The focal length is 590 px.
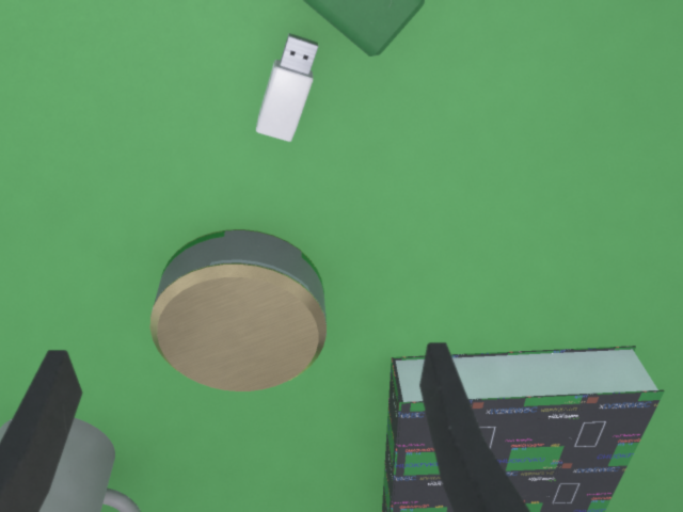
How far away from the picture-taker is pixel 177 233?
28.2 cm

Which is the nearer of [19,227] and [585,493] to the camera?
[19,227]

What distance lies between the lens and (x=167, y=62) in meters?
0.232

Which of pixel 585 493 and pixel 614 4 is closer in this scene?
pixel 614 4

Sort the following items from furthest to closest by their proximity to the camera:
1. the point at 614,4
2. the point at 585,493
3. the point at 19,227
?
the point at 585,493 > the point at 19,227 > the point at 614,4

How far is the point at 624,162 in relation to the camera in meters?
0.276

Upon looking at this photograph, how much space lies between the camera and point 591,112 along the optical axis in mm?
260

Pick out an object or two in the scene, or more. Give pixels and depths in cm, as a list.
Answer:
- can (239,310): 26.9 cm
- USB stick (287,89): 23.3 cm
- book (528,424): 33.7 cm

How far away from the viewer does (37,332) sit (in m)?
0.315

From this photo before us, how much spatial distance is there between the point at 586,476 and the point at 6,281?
1.161 ft

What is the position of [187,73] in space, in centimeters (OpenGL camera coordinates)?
(-6.3, 7.4, -23.5)

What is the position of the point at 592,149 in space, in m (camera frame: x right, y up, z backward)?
(0.112, 0.047, -0.271)

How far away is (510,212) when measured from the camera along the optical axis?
0.948 ft

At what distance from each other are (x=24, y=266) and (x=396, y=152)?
19.3 cm

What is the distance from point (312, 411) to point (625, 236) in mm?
205

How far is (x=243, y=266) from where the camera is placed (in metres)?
0.258

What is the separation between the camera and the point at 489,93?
0.251m

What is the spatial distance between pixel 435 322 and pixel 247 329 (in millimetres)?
111
